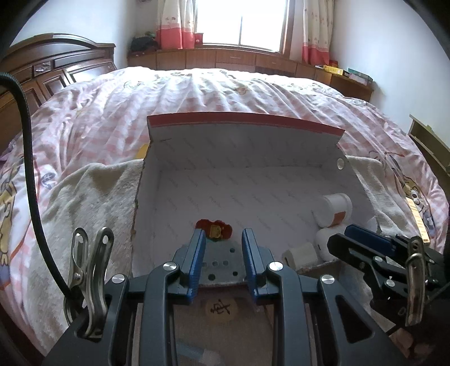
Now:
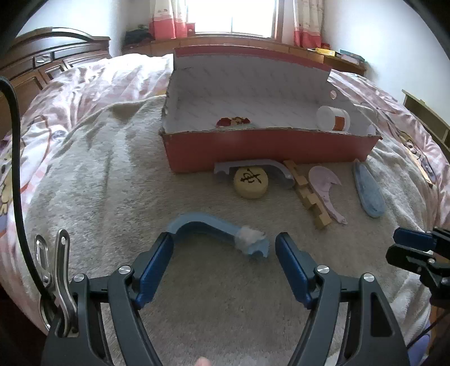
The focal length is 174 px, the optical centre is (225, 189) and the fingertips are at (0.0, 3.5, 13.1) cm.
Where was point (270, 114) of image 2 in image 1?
[262, 202]
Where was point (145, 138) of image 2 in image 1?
[124, 233]
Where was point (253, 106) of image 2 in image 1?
[242, 189]
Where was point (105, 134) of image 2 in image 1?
[86, 214]
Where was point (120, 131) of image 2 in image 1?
[100, 210]
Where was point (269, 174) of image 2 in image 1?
[239, 303]
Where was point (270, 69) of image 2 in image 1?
[269, 136]
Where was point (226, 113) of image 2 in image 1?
[209, 203]
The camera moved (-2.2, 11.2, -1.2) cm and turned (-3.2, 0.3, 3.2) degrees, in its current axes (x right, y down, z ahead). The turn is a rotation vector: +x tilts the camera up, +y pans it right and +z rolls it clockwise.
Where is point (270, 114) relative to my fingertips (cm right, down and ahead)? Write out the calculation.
Match in image 1: (262, 202)
Lens distortion: too large to triangulate
Estimated depth ≈ 23.5 cm
Right of the camera ≈ 6.8 cm
Down from the camera ≈ -11.2 cm
From the fingertips = (right, down, depth) - fingertips = (6.8, -11.2, 23.5) - (0.0, 3.5, 13.1) = (6.8, -14.7, 10.4) cm
If I closed now, would that point be between the fingertips? no
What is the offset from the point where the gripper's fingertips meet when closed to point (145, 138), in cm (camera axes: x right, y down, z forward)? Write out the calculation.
Match in image 1: (124, 233)
Lens distortion: too large to triangulate
Estimated depth ≈ 19.1 cm
Right of the camera ≈ -9.8 cm
Down from the camera ≈ -6.3 cm
From the fingertips = (right, down, depth) - fingertips = (-9.8, -6.3, 19.1) - (0.0, 3.5, 13.1) = (-9.8, -9.8, 6.0) cm
If I closed now, would that point be between the fingertips? no
